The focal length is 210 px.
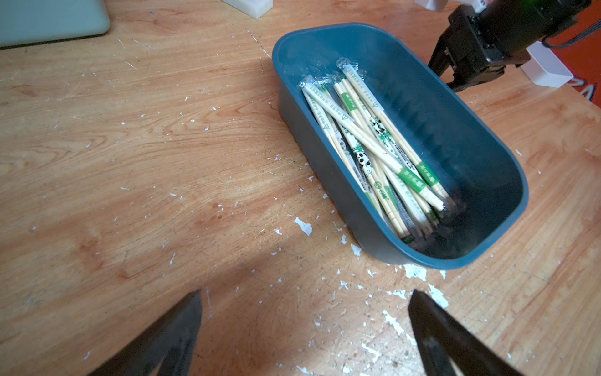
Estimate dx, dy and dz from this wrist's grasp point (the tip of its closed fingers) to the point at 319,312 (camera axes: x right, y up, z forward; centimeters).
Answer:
(1.2, -4.7, 7.3)

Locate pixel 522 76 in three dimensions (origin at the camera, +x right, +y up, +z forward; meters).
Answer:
(0.419, 0.189, 0.401)

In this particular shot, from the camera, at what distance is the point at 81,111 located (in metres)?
0.208

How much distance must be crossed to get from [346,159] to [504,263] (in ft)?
0.635

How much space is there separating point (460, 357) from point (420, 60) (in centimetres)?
27.0

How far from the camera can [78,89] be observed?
217mm

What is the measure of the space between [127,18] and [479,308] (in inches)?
20.03

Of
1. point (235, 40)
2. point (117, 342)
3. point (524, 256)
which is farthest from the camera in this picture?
point (235, 40)

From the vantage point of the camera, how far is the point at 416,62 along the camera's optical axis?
0.243 m

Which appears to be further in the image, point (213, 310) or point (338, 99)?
point (338, 99)

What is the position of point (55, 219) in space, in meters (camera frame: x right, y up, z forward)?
(-0.193, -0.027, 0.163)

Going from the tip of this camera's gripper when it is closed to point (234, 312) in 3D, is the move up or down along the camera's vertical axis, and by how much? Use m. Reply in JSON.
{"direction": "down", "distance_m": 0.041}

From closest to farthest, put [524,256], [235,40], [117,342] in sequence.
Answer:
1. [117,342]
2. [524,256]
3. [235,40]

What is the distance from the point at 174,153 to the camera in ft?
0.673

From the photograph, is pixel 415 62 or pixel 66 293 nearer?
pixel 66 293

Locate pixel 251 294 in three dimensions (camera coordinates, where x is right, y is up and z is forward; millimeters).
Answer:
(-41, -82, 165)

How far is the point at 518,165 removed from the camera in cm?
19.3

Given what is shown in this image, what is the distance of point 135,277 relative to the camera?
156 mm

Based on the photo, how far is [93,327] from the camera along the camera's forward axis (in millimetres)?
140

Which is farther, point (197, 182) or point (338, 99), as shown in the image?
point (338, 99)

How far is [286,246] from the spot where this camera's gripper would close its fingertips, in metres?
0.092

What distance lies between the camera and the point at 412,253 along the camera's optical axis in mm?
136

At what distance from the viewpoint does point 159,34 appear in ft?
0.903

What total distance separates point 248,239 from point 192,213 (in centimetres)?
5.3

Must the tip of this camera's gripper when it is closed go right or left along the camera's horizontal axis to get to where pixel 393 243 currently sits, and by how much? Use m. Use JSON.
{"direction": "right", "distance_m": 0.059}

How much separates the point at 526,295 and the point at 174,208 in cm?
34.5
